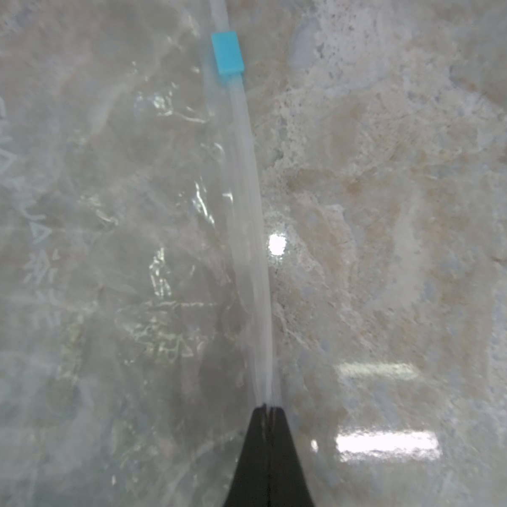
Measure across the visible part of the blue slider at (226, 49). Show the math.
True size ≈ 1.6 cm
Opposite edges: (222, 32), (232, 75)
Size in pixels = √((232 - 222)² + (75 - 32)²) = 44 px
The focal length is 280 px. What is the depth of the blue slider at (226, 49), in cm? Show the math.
Distance from the camera = focal length × true size / size in pixels = 280 × 1.6 / 44 = 10.2 cm
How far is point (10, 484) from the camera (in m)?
0.098
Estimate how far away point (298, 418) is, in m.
0.102
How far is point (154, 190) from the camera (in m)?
0.105
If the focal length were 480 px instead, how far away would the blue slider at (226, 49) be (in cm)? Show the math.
Distance from the camera = focal length × true size / size in pixels = 480 × 1.6 / 44 = 17.5 cm
